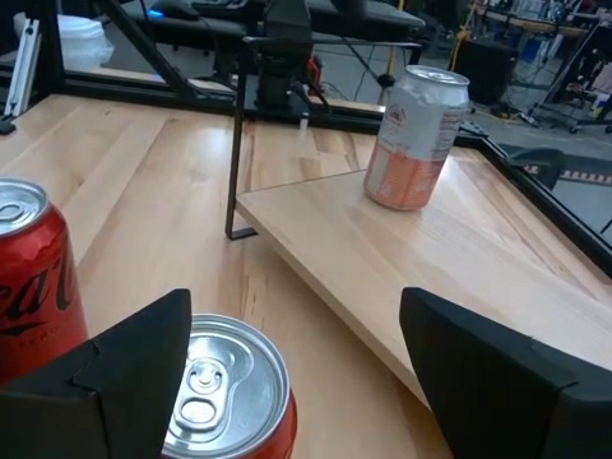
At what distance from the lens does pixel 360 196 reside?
419 mm

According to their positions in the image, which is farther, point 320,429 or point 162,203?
point 162,203

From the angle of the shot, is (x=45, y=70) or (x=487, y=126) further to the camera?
(x=487, y=126)

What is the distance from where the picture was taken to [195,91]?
2.185 ft

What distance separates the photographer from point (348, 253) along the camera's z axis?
336mm

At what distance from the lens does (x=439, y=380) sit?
0.296 ft

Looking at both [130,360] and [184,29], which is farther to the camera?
[184,29]

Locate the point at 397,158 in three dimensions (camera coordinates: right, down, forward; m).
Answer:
(0.083, -0.065, 0.393)

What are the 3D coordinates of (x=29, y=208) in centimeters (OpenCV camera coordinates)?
(-13.5, -1.0, 18.9)

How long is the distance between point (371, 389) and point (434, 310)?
0.708 ft

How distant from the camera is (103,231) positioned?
37.0 centimetres

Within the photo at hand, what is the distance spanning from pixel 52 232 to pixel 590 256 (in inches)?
20.48

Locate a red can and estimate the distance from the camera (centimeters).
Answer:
(221, 390), 12.6 centimeters

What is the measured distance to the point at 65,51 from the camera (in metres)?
0.682

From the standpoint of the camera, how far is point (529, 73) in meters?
3.842

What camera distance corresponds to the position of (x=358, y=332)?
27.9 centimetres

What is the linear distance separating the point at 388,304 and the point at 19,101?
566 mm

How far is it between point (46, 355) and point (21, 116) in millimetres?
481
